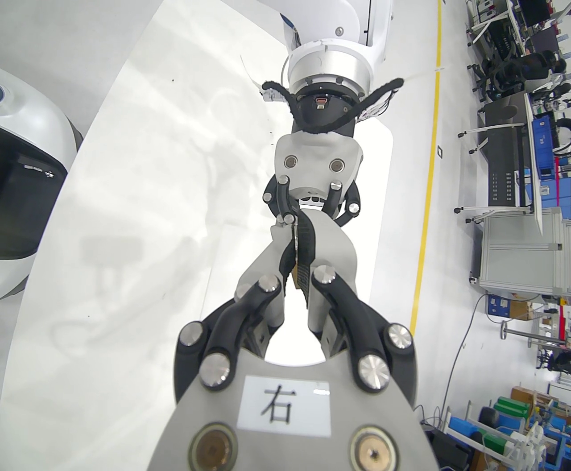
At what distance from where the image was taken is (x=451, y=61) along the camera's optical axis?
9.085 ft

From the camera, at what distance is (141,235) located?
11.77 inches

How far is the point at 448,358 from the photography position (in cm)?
215.3

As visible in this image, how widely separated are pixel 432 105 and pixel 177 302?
10.067 ft

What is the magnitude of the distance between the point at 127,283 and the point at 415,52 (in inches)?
127.42

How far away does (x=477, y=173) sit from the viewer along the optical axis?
284.5cm

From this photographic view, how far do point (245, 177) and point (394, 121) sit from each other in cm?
202.1

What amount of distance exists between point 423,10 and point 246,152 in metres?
3.85

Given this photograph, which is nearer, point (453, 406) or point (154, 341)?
point (154, 341)

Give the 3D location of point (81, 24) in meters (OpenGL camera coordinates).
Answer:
(-0.937, 0.897, -0.793)

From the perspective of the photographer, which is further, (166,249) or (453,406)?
(453,406)

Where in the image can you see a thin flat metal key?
(294,238)

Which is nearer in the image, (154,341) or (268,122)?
(154,341)

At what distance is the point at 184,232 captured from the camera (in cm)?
32.7

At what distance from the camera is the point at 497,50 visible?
3.34 m

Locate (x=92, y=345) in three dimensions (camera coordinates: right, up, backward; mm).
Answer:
(-270, -165, -261)

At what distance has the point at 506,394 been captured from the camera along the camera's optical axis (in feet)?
10.68

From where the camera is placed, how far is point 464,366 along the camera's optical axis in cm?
234.9
